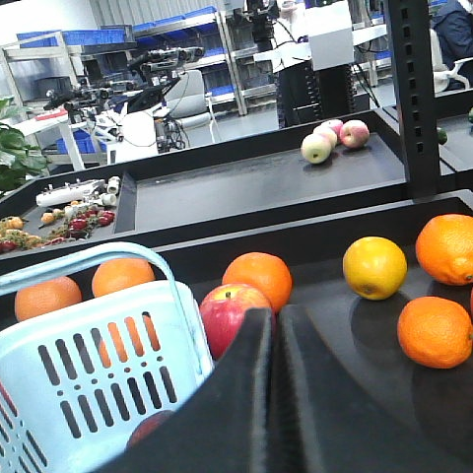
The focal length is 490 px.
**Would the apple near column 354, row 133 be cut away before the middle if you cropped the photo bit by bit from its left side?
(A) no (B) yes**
A

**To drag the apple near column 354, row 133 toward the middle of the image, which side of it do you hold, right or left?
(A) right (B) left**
B

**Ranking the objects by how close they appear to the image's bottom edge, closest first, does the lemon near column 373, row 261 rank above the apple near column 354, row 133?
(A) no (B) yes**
B

